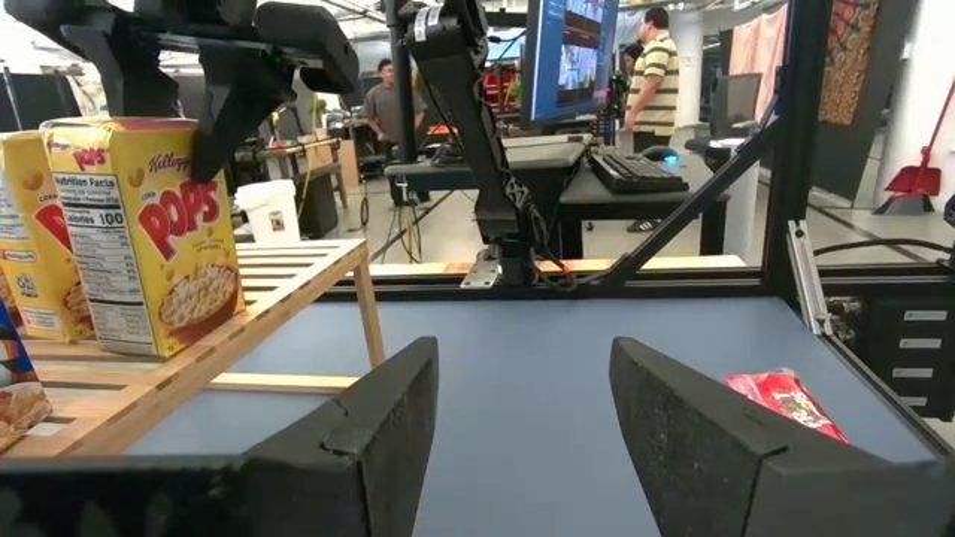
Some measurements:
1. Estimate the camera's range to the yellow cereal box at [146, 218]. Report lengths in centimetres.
25.7
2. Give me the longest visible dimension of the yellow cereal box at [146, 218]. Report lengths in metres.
0.125
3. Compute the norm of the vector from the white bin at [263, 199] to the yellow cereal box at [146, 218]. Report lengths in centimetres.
409.5
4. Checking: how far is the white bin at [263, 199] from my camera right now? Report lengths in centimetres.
397.2
